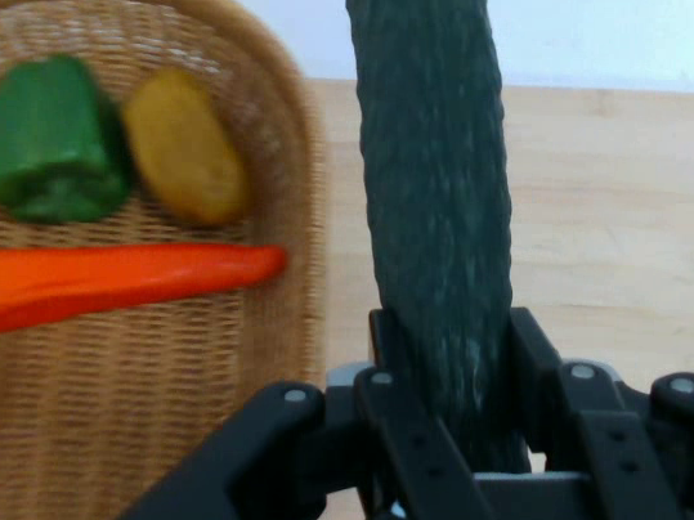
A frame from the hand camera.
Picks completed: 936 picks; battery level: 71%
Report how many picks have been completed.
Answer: 936 picks have been completed.
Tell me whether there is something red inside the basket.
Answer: Yes, there is something red in the basket.
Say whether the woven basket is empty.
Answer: No, the basket has several items in it.
Check whether the long dark green cucumber seen at (435, 174) lies at a greater depth than the green pepper seen at (53, 143).
Answer: No.
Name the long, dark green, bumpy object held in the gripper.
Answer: It is a cucumber.
